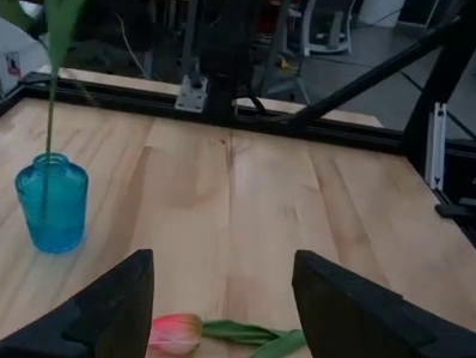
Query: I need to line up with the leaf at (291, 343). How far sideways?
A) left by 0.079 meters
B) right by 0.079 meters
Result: B
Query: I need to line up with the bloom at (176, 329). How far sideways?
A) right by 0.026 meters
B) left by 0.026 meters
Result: B
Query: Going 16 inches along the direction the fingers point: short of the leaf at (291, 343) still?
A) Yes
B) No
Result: B
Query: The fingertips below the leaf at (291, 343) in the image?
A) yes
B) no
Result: B
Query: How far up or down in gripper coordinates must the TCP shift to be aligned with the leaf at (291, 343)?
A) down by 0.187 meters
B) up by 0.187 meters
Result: A
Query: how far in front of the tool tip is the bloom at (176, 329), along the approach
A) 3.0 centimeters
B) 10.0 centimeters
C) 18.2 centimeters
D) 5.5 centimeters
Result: C
